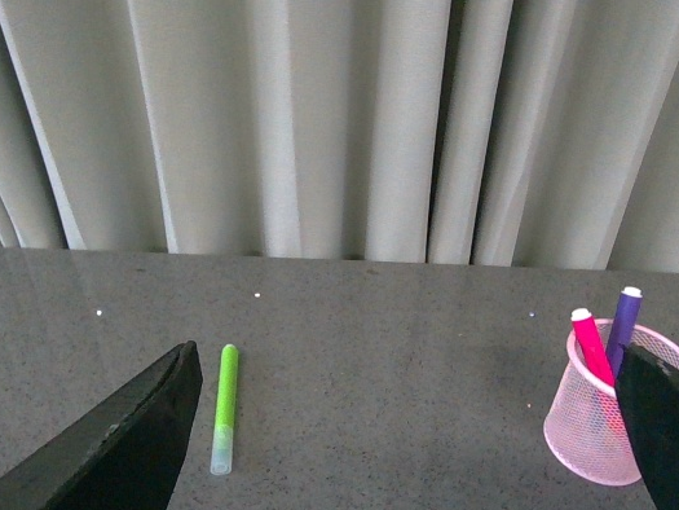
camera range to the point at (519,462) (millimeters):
406
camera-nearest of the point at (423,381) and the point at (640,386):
point at (640,386)
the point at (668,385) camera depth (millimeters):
83
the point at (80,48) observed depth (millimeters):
549
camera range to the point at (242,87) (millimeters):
590
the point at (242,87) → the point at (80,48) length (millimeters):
170
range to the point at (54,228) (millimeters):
666
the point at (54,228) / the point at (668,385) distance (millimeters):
719
